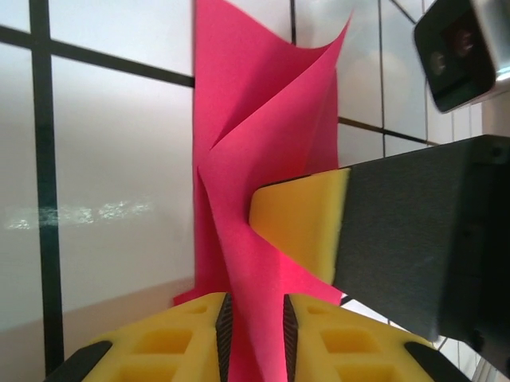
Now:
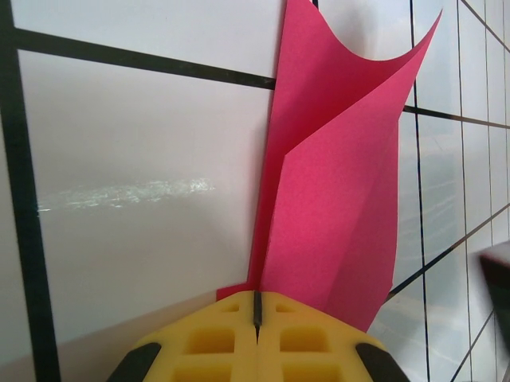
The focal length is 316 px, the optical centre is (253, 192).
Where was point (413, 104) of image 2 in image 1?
[380, 125]
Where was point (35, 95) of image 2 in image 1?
[61, 90]
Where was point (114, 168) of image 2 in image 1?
[118, 154]
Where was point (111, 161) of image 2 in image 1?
[116, 148]
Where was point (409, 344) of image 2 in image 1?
hidden
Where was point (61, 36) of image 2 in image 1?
[85, 46]
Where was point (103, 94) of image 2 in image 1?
[113, 94]
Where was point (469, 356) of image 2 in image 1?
hidden
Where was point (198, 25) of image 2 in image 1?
[193, 45]
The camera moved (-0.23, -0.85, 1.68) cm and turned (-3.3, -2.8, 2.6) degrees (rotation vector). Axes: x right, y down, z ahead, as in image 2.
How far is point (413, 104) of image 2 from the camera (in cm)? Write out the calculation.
Match in image 1: (380, 125)
Lens distortion: small
Corrected for the turn = (380, 125) rotated by (3.3, 2.8, -2.6) degrees = (397, 98)
Parallax in x = 397 - 413 = -16 px
Pixels from centre = 397 - 253 = 144 px
Depth = (focal length * move right - pixels from centre * move ahead) / parallax = (316 * (-0.23) - 144 * 1.68) / (-16) = (-72.68 - 241.92) / (-16) = -314.6 / (-16) = 19.7 cm
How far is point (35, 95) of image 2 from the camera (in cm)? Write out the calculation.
Match in image 1: (61, 90)
Lens distortion: small
Corrected for the turn = (61, 90) rotated by (3.3, 2.8, -2.6) degrees = (73, 81)
Parallax in x = 73 - 35 = 38 px
Pixels from centre = 73 - 253 = -180 px
Depth = (focal length * move right - pixels from centre * move ahead) / parallax = (316 * (-0.23) - (-180) * 1.68) / 38 = (-72.68 - (-302.4)) / 38 = 229.72 / 38 = 6.0 cm
